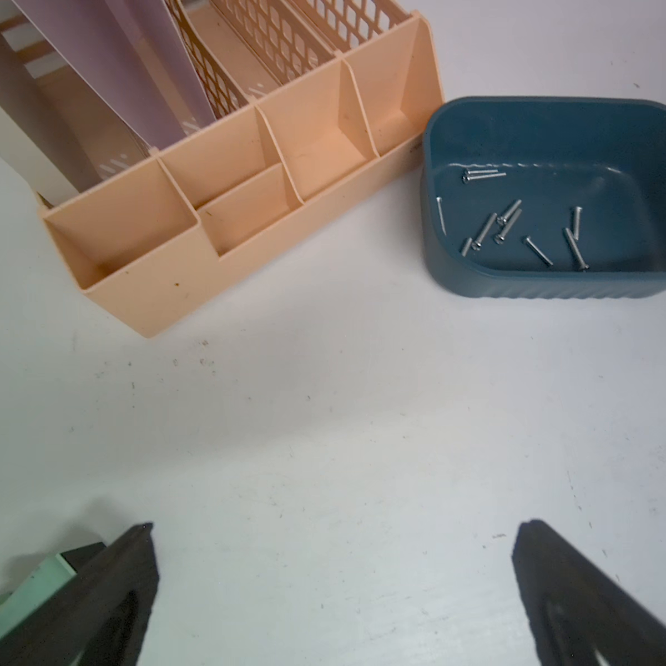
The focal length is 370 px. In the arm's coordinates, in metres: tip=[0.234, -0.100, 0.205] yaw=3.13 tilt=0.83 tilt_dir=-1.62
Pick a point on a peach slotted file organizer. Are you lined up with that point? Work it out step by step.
Peach slotted file organizer: at (172, 289)
Where the gripper would land if lowered vertically: (331, 501)
Error right in the image ≈ -0.118 m
Error up in the image ≈ 0.138 m
Image right, in the arm's axes = (cos(yaw), sin(yaw)) = (cos(3.13), sin(3.13)) = (-1.000, 0.012)
Image up, in the arm's axes = (-sin(yaw), cos(yaw)) = (-0.012, -1.000)
Move = error right × image right + error up × image up = -0.118 × (-1.000, 0.012) + 0.138 × (-0.012, -1.000) = (0.116, -0.139) m
Target = tip + move = (0.234, -0.100) + (0.116, -0.139) = (0.350, -0.239) m
Length of the move = √(0.116² + (-0.139)²) = 0.181 m
Lined up (within 0.02 m)? 0.181 ≥ 0.02, so no
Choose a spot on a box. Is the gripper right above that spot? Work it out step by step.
Box: at (563, 287)
Where the gripper would land if lowered vertically: (331, 501)
Error right in the image ≈ 0.184 m
Error up in the image ≈ 0.147 m
Image right, in the arm's axes = (cos(yaw), sin(yaw)) = (cos(3.13), sin(3.13)) = (-1.000, 0.012)
Image up, in the arm's axes = (-sin(yaw), cos(yaw)) = (-0.012, -1.000)
Move = error right × image right + error up × image up = 0.184 × (-1.000, 0.012) + 0.147 × (-0.012, -1.000) = (-0.186, -0.145) m
Target = tip + move = (0.234, -0.100) + (-0.186, -0.145) = (0.048, -0.245) m
Length of the move = √((-0.186)² + (-0.145)²) = 0.236 m
Lined up (within 0.02 m)? 0.236 ≥ 0.02, so no
